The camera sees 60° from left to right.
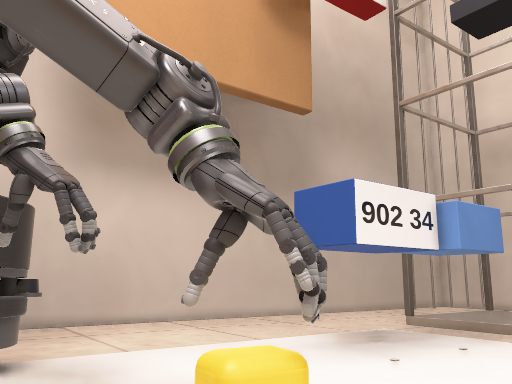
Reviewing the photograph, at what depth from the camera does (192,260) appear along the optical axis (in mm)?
1686

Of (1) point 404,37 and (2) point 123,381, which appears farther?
(1) point 404,37

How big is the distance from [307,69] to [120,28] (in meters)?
1.478

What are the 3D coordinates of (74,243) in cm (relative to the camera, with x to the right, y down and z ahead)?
(-20.9, 5.9, 51.3)

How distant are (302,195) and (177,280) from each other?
819 millimetres

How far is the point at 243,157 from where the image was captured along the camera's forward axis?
1902 mm

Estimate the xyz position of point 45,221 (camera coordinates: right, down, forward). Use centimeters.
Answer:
(-66.1, 9.3, 140.1)

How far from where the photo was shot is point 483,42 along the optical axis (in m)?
2.596

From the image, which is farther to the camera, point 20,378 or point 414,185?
point 414,185

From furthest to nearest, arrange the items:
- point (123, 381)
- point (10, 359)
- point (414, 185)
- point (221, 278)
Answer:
point (414, 185) → point (221, 278) → point (10, 359) → point (123, 381)

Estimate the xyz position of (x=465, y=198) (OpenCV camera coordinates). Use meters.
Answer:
(1.207, 0.037, 2.571)

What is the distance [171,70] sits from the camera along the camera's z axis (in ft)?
1.262

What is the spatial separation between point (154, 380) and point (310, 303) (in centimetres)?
36.3

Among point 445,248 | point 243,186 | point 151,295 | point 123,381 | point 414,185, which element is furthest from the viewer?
point 414,185

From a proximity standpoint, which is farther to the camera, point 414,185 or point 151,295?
point 414,185

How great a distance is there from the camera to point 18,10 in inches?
13.74

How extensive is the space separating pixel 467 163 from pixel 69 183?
8.263ft

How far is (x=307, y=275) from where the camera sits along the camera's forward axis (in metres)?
0.320

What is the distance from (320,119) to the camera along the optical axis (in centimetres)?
222.3

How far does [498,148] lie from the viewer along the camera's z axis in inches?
96.59

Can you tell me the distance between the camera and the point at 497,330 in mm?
1310

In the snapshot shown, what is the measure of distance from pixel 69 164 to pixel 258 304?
0.911 meters

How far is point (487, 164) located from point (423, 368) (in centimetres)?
212.1
